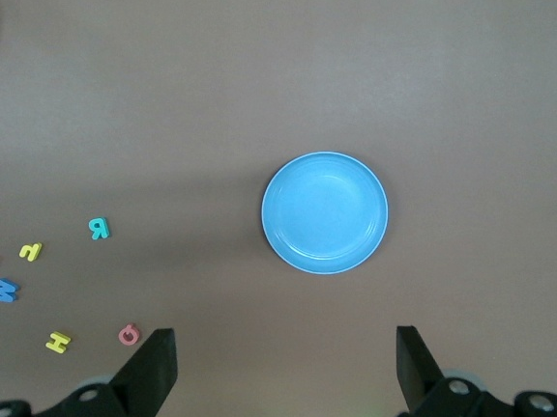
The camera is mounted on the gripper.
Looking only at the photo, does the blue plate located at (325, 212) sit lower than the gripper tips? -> No.
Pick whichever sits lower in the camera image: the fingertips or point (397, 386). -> Point (397, 386).
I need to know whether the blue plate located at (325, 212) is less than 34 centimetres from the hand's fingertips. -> No.
